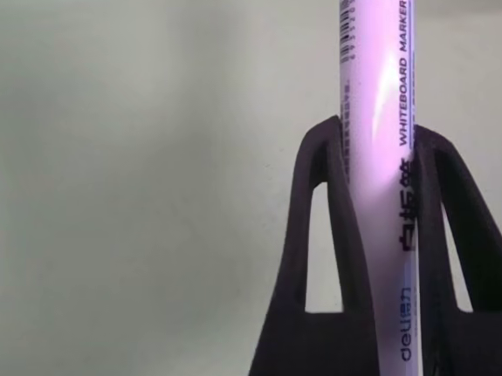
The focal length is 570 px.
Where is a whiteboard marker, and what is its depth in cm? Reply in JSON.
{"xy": [377, 127], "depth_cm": 11.6}
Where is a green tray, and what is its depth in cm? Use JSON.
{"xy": [37, 188], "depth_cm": 22.5}
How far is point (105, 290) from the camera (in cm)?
22.0
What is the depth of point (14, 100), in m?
0.232
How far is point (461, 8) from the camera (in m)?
0.267
